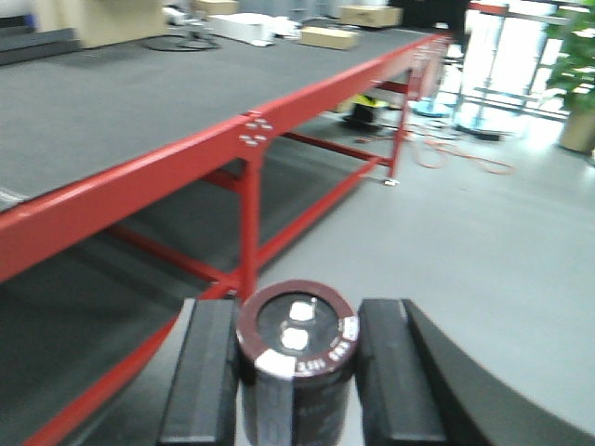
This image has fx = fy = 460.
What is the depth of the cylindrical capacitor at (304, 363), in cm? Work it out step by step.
True size: about 2.4 cm
Endpoints: (243, 363), (352, 363)
Size in pixels = 352 - 243 = 109 px
Depth = focal length * true size / size in pixels = 460 * 2.4 / 109 = 10.1 cm
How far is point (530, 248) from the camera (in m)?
2.305
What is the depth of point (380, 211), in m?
2.506
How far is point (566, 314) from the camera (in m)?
1.867
